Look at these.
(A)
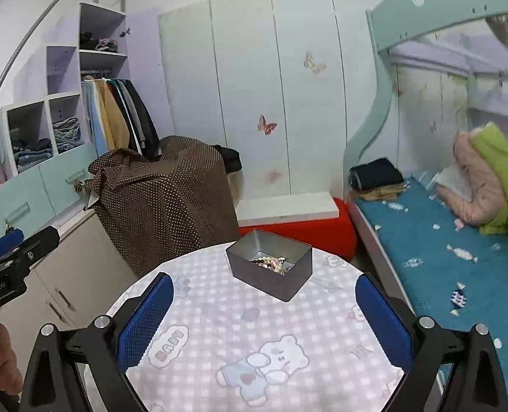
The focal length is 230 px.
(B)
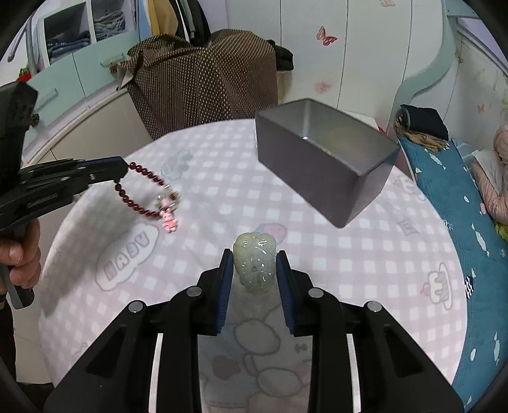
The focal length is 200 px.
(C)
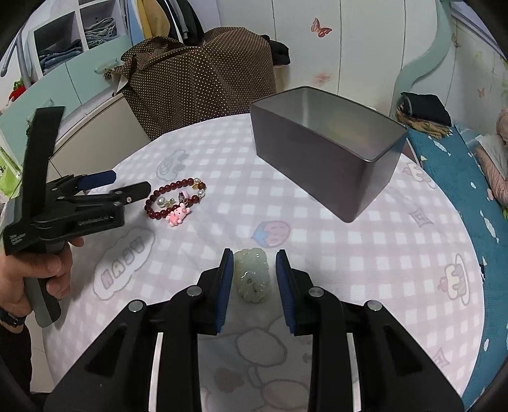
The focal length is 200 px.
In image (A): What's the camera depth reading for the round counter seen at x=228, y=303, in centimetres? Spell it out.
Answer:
forty centimetres
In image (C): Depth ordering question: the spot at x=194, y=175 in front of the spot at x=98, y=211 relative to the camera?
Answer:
nope
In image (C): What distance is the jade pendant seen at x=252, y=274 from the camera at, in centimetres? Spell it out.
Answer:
twelve centimetres
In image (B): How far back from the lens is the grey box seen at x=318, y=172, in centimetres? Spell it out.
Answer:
seventeen centimetres
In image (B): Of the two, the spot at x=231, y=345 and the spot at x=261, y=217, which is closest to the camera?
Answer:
the spot at x=231, y=345
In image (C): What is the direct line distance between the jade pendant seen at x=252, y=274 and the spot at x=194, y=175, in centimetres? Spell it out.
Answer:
sixteen centimetres
